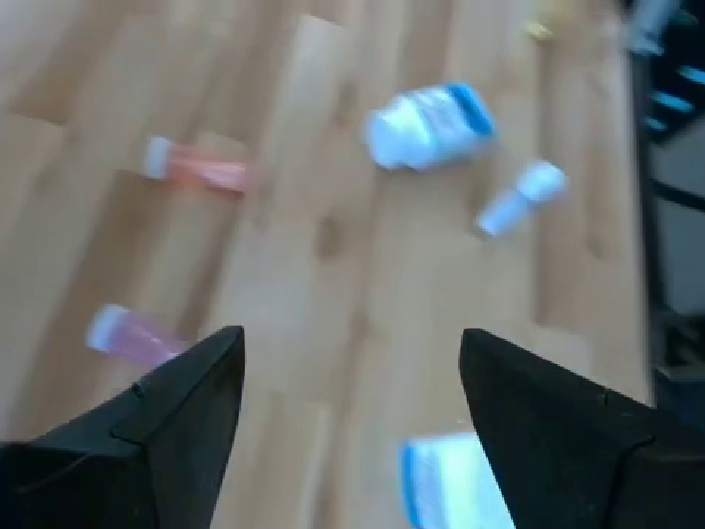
<question>If a robot wrongly reported which side of the white cap at (160, 144) the small white bottle at (539, 188) is on, what did it report, right or left?
a: right b: left</question>
<answer>b</answer>
<question>Poking the white cap at (160, 144) so it moves away from the image's vertical centre line: right or left side?
a: left b: right</question>
<answer>b</answer>
<question>If you stood in front of the camera facing into its lens, which hand would be on the side of the small white bottle at (539, 188): left or right?
a: left b: right</question>
<answer>a</answer>
